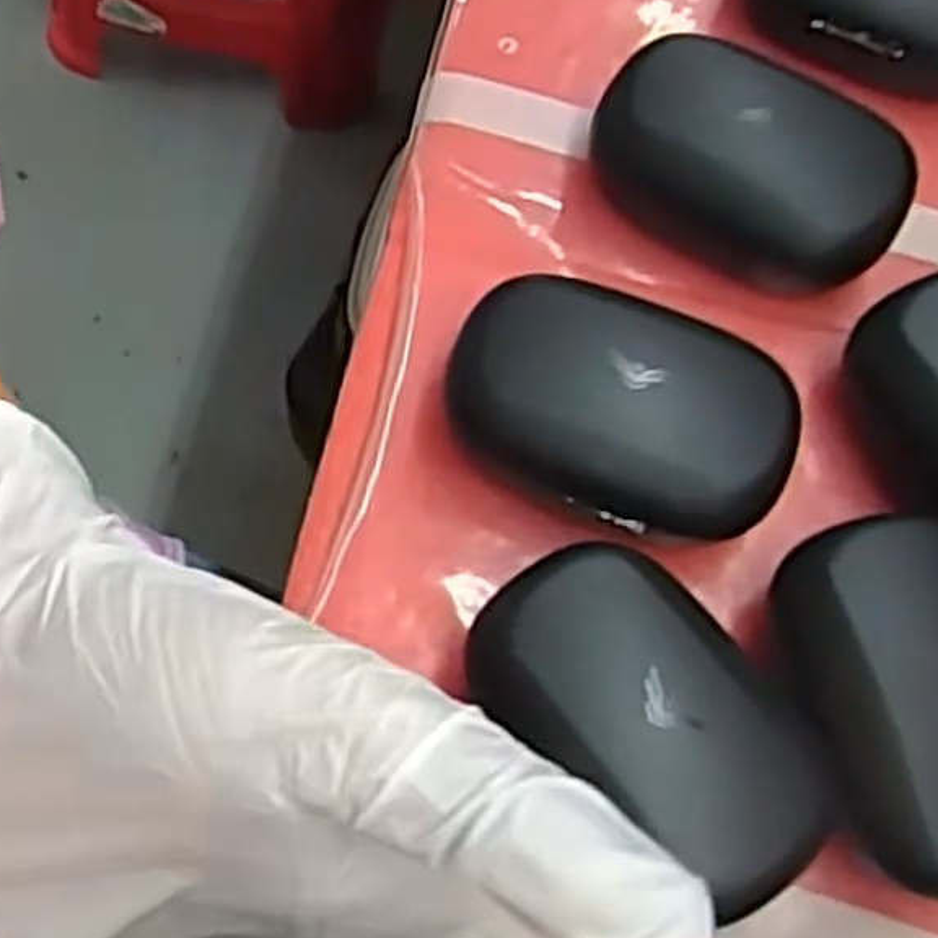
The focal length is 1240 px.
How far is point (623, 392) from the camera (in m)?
0.298
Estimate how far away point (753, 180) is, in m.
0.327
